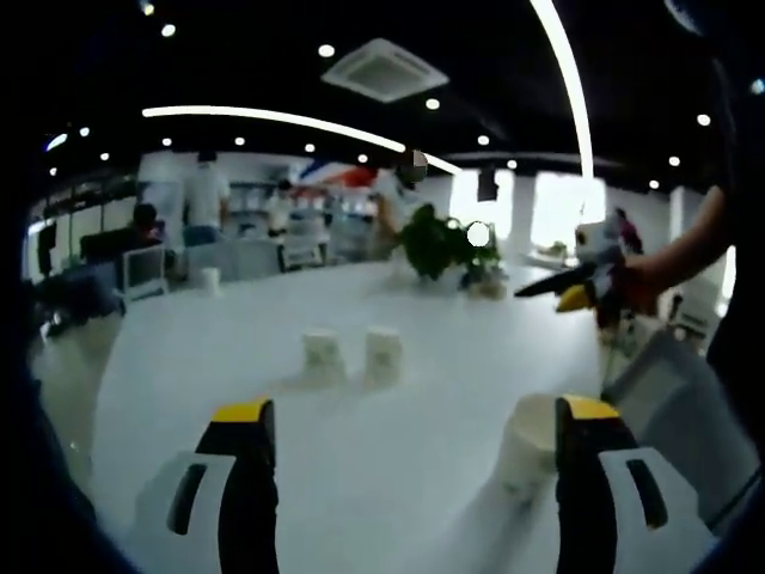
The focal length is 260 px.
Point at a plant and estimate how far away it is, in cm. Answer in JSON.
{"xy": [434, 242], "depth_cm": 83.0}
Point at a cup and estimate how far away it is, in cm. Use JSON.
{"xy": [384, 367], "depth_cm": 36.4}
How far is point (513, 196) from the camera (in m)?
4.866
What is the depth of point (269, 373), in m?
0.361
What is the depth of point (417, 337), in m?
0.556
